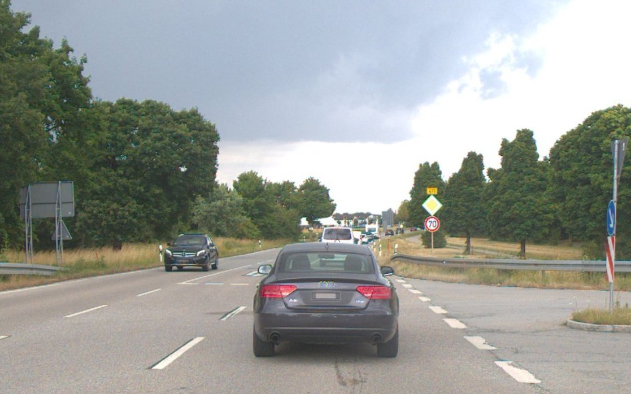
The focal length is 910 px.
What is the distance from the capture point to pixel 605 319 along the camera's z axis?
1502 cm

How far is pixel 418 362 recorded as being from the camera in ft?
35.7

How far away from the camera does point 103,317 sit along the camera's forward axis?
16.7 m

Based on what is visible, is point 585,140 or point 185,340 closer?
point 185,340

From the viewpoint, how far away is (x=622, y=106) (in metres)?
56.1

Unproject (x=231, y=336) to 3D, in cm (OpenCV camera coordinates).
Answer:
(-128, 202, 1393)

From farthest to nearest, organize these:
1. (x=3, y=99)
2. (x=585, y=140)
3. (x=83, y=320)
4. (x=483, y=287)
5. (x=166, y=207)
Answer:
(x=166, y=207) > (x=585, y=140) > (x=3, y=99) > (x=483, y=287) > (x=83, y=320)

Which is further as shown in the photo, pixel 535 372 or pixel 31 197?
pixel 31 197

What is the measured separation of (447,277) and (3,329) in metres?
18.9

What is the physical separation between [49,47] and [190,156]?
17.6 meters

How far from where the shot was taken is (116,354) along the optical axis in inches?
459

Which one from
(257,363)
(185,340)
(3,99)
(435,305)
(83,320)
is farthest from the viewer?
(3,99)

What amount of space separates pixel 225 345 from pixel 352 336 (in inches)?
113

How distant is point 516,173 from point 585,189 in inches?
755

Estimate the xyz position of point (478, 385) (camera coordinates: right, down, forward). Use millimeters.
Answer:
(1656, 1832, 9190)

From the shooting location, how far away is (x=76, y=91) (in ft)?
141

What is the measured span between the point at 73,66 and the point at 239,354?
109 ft

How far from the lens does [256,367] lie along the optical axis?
10.5 metres

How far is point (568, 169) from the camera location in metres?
56.0

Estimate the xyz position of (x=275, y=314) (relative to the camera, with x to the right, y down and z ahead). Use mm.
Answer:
(-452, 1274, 10410)

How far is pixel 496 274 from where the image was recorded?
2898 centimetres

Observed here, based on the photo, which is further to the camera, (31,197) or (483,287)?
(31,197)

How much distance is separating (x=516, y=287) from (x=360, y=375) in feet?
58.8
